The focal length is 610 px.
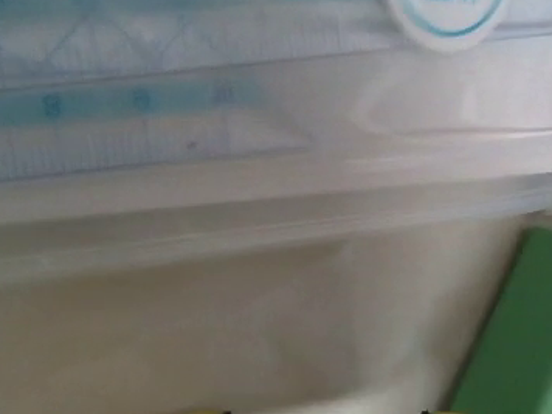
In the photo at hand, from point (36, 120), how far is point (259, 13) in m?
0.031

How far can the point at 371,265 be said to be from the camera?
0.096 meters

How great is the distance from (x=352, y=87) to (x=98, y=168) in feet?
0.121

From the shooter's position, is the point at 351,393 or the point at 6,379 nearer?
the point at 6,379

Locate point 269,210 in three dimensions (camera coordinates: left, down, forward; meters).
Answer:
(0.001, 0.000, 0.088)

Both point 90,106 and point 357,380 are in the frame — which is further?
point 357,380

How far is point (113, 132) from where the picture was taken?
0.078 metres

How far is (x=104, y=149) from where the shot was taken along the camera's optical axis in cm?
7.8

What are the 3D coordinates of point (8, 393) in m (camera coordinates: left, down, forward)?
(0.034, 0.024, 0.079)

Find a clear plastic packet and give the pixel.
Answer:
(220,151)

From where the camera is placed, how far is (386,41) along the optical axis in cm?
8.8

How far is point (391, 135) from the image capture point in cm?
9.2

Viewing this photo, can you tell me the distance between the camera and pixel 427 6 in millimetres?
88

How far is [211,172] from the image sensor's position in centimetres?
8.3

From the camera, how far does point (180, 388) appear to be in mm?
88

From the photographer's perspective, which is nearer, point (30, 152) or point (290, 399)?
point (30, 152)
